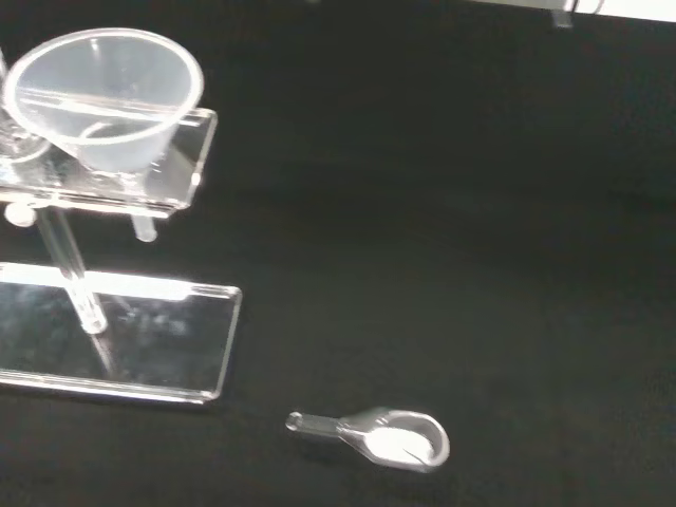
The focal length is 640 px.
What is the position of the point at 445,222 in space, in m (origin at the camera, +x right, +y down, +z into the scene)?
(0.092, -0.028, 0.568)

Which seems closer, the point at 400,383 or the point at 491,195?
the point at 400,383

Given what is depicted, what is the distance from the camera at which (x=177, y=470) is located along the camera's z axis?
414 mm

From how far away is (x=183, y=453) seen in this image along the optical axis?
1.383 feet

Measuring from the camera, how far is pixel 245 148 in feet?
2.009

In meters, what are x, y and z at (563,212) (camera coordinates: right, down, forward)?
(0.201, -0.038, 0.585)

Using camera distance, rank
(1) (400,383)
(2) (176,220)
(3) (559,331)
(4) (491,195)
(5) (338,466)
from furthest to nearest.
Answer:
1. (4) (491,195)
2. (2) (176,220)
3. (3) (559,331)
4. (1) (400,383)
5. (5) (338,466)

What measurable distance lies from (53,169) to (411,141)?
1.265 feet

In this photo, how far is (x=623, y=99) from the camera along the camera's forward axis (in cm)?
70.0

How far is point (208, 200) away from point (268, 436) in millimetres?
227

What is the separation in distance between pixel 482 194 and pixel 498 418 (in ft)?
0.728

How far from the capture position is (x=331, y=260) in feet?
1.746

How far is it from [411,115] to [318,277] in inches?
9.13

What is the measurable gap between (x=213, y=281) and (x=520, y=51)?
1.520ft

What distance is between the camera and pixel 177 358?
1.518 ft

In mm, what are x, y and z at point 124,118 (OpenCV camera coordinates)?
(-108, -68, 323)

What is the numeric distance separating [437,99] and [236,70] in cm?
21.6

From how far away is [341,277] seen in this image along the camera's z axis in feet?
1.709

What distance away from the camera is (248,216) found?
0.558 m

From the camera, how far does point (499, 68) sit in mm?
724

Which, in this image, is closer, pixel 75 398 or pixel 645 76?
pixel 75 398

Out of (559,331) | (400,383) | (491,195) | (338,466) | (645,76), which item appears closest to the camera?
(338,466)

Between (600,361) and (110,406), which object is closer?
(110,406)
